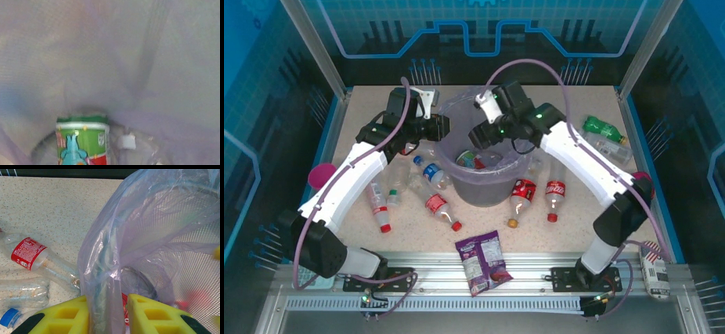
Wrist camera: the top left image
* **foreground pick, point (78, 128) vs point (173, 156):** Point (78, 128).
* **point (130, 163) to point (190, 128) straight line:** 9.6 cm.
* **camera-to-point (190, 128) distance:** 35.5 cm.
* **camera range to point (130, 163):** 33.7 cm.
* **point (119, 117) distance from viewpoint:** 36.2 cm.
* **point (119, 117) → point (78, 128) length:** 10.0 cm.
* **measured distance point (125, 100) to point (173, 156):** 10.1 cm.
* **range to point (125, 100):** 37.0 cm.
